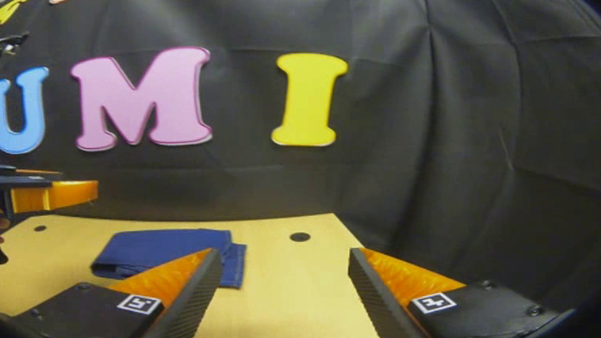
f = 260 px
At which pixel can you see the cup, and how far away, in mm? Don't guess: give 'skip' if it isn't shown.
skip
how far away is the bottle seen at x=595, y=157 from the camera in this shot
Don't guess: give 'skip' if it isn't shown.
skip
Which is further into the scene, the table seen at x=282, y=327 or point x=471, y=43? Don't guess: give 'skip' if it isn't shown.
point x=471, y=43
